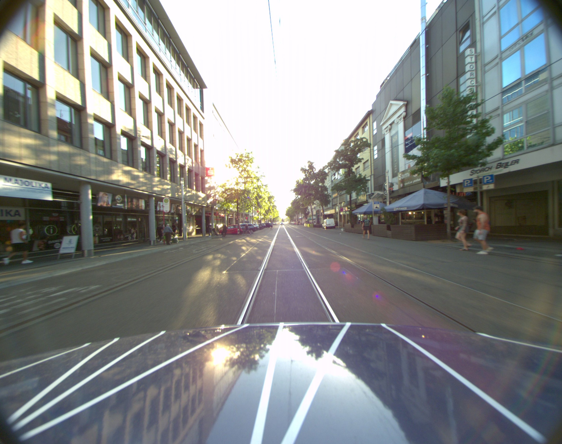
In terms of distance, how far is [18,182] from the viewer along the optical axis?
754 centimetres

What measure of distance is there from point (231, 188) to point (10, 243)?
1839 cm

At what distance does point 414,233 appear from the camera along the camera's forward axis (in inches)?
468

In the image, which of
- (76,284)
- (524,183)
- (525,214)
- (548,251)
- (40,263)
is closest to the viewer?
(76,284)

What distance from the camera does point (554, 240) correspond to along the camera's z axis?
967 cm

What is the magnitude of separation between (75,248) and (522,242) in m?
22.5

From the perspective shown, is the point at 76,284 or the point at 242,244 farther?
the point at 242,244

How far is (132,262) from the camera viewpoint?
9.37 metres

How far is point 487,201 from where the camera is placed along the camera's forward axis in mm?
12788

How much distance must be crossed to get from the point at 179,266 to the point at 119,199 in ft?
25.0

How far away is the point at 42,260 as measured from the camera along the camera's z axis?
33.1ft

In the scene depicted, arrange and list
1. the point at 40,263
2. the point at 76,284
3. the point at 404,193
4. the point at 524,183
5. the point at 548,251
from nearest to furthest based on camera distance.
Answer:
the point at 76,284, the point at 548,251, the point at 40,263, the point at 524,183, the point at 404,193

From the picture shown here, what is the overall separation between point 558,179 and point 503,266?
8029mm

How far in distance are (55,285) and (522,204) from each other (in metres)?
23.7

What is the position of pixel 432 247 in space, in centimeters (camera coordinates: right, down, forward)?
(777, 120, 1021)

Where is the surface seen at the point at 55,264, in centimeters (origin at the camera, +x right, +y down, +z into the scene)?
(-1033, 182, 901)

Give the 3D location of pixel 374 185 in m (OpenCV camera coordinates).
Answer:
(13.08, -5.55, 28.06)

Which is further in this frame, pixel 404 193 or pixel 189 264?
pixel 404 193

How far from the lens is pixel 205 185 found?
25.2 metres

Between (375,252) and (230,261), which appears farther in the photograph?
(375,252)

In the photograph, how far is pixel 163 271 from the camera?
7.86 metres

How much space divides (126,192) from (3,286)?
27.7 feet

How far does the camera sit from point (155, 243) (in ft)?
50.2
